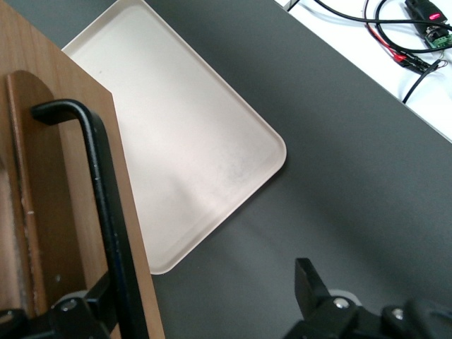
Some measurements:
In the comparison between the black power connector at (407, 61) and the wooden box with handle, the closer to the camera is the wooden box with handle.
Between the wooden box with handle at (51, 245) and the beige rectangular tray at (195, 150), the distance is 29.2 cm.
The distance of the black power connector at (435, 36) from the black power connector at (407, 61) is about 5.1 cm.
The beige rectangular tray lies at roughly 40.8 cm from the camera.
